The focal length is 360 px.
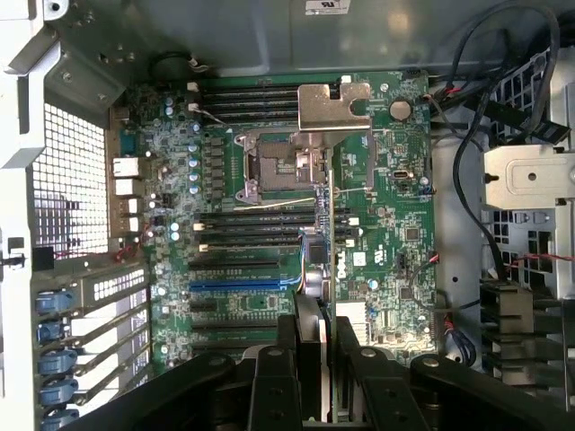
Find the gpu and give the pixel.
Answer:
(330, 224)

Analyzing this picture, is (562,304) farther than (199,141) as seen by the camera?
No

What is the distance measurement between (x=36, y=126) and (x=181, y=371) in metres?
0.205

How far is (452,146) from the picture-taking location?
350 mm

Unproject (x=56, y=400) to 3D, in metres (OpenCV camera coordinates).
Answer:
(-0.151, 0.119, 0.229)

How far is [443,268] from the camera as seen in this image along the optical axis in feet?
1.169

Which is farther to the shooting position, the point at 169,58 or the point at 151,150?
the point at 151,150

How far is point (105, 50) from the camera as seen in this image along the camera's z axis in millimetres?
268

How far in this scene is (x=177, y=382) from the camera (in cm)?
8.9

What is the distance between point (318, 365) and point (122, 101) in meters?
0.324

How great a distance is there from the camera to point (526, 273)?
0.292 m

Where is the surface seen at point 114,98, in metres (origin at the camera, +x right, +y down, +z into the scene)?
(-0.149, -0.105, 0.303)

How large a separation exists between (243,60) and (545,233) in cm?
29.2

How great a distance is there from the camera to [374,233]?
0.344 meters

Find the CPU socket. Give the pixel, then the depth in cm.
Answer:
(283, 166), 34.6 cm

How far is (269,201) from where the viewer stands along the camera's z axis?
13.65 inches

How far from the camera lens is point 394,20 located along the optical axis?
25.9 cm

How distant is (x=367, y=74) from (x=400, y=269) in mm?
193

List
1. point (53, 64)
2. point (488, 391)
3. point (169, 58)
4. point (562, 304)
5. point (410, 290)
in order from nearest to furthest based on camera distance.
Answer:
point (488, 391) → point (53, 64) → point (562, 304) → point (169, 58) → point (410, 290)
